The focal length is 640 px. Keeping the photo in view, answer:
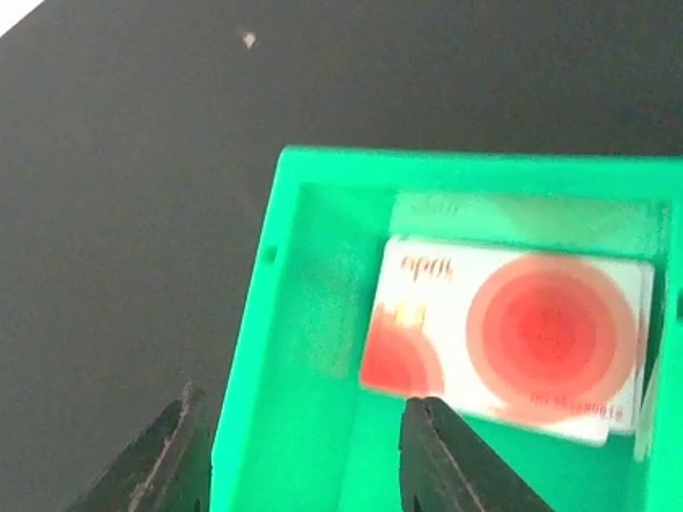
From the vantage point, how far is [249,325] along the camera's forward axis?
0.193m

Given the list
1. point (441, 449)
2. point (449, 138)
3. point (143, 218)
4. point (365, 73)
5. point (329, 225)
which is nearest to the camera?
point (441, 449)

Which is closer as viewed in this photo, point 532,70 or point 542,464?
point 542,464

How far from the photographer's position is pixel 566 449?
0.220 meters

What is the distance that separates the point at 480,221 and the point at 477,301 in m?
0.040

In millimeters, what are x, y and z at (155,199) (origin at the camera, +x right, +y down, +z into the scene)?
(-97, -30, 325)

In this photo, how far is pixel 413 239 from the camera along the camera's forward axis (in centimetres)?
24.8

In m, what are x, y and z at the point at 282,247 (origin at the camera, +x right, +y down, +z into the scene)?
(-0.018, -0.003, 0.195)

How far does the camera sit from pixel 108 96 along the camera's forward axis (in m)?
0.359

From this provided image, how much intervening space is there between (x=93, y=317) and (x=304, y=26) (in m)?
0.184

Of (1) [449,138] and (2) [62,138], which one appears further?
(2) [62,138]

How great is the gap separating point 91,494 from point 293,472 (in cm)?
15.3

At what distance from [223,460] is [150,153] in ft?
0.657

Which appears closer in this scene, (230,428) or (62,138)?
(230,428)

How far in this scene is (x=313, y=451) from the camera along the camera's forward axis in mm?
223

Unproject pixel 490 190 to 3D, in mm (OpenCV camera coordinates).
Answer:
(40, -18, 175)

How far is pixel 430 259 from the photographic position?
0.245 metres

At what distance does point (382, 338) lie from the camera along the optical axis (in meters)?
0.246

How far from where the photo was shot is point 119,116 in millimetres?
351

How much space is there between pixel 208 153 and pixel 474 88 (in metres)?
0.134

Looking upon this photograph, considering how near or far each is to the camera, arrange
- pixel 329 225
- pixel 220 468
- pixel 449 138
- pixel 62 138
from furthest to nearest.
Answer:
pixel 62 138 > pixel 449 138 > pixel 329 225 > pixel 220 468

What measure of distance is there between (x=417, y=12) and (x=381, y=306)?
138 millimetres

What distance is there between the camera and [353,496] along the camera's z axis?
24.5cm
